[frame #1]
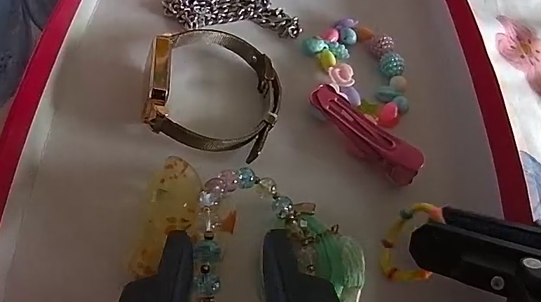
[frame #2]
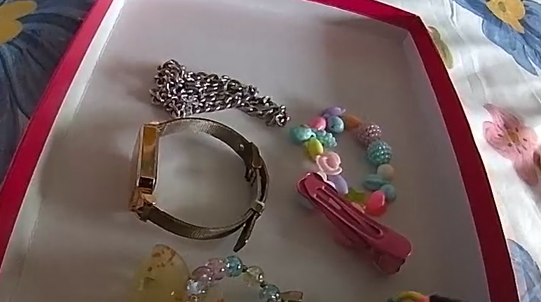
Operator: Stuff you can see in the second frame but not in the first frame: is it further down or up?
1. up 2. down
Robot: 1
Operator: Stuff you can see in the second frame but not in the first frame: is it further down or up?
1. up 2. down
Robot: 1
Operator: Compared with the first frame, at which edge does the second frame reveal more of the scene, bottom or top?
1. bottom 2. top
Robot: 2
